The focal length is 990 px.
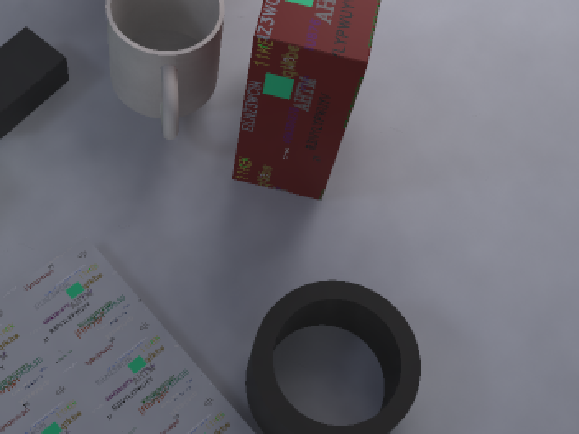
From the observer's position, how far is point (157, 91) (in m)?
0.654

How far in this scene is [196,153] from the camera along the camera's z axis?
2.224 feet

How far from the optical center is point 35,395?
1.918ft

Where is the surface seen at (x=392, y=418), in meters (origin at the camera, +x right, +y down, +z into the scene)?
(0.059, 0.115, 0.567)

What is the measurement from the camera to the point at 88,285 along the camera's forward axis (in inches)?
24.29

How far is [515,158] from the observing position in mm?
708

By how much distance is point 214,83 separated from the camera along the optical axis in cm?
69.0

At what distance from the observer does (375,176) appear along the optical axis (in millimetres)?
688

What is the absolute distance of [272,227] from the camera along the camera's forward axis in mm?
661

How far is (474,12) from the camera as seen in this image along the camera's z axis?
2.494 feet
